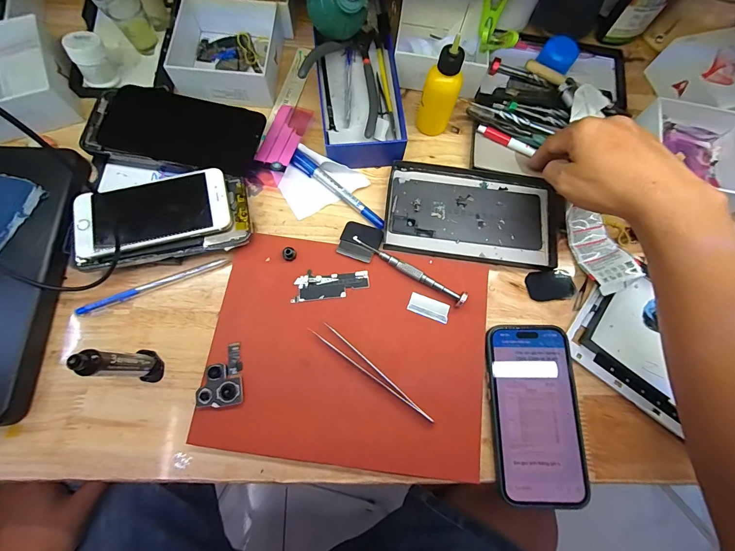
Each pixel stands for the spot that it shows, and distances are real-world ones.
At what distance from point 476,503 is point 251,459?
0.358m

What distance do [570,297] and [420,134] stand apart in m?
0.236

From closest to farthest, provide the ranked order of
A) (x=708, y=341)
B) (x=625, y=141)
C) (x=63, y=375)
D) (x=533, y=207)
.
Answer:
(x=708, y=341) < (x=625, y=141) < (x=63, y=375) < (x=533, y=207)

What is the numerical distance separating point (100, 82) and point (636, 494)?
4.448 ft

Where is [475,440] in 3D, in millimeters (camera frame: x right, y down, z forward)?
(94, 144, 300)

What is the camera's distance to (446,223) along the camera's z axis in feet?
1.177

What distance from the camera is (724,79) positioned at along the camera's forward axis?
1.206ft

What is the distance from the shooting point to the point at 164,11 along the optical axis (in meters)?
0.393

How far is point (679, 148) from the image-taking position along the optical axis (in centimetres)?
38.9

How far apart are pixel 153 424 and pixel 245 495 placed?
0.699 m

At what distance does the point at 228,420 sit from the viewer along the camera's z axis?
11.50 inches

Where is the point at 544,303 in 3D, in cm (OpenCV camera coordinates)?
(17.7, 2.8, 34.4)

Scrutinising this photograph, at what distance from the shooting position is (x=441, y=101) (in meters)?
0.350

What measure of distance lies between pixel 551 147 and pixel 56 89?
488 mm

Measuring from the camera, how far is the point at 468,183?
37.3 cm

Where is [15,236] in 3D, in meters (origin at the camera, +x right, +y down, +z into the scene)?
(-0.318, -0.035, 0.311)

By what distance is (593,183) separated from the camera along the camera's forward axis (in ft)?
0.902

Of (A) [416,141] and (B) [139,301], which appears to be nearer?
(B) [139,301]

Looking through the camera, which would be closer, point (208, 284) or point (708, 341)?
point (708, 341)

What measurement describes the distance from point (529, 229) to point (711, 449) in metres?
0.219

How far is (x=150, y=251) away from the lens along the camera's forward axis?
312 millimetres

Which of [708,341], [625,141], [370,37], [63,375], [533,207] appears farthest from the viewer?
[370,37]
